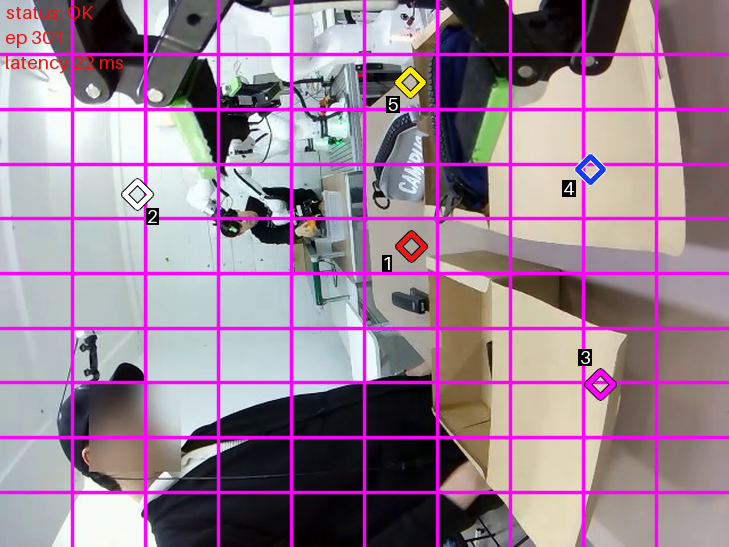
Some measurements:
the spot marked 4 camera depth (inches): 10.2
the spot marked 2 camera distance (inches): 131.1
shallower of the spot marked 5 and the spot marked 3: spot marked 3
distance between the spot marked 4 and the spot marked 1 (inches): 24.3
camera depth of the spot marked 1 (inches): 34.4
